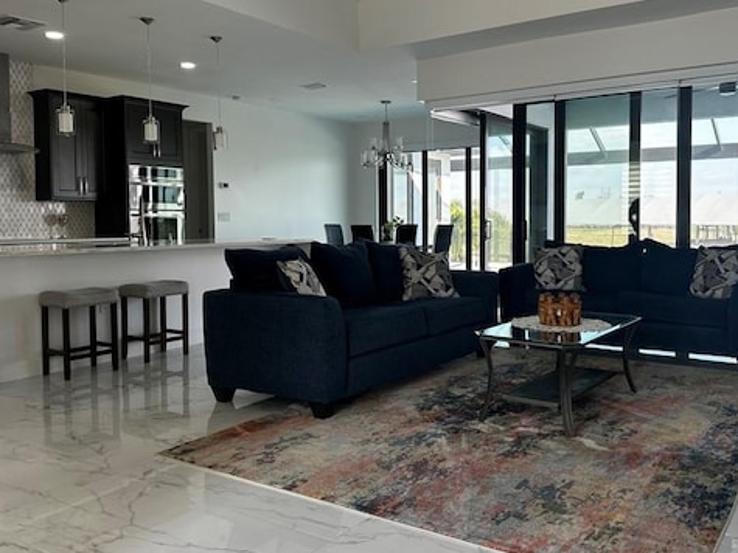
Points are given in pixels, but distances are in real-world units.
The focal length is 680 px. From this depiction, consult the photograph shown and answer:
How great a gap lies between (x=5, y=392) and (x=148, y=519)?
258cm

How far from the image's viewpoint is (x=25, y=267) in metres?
4.98

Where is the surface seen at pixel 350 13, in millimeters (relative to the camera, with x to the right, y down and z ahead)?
(-176, -2518, 6379)

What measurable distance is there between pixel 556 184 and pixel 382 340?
3.82m

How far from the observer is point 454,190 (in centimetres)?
1102

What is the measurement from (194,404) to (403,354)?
4.27 ft

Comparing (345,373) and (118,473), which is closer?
(118,473)

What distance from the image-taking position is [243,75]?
7702 millimetres

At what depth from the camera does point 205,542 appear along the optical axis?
2381mm

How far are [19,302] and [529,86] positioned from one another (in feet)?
15.8

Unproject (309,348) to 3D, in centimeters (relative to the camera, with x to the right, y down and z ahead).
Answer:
(-32, 39, 375)

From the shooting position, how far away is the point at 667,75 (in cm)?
579

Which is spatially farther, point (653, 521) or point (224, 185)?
point (224, 185)

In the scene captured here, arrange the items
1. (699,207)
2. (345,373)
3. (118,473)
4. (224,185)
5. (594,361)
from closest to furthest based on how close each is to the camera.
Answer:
(118,473), (345,373), (594,361), (699,207), (224,185)

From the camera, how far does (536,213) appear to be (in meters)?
7.40

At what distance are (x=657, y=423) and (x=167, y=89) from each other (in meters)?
7.11

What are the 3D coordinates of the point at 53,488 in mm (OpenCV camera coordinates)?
(-1308, 878, 2911)

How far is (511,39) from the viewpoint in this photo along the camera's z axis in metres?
6.30

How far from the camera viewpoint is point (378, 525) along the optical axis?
2.48m

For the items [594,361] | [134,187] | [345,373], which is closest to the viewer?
[345,373]

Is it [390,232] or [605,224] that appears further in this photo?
[390,232]

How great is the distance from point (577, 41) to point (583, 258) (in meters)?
2.04

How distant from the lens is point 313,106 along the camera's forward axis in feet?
32.5
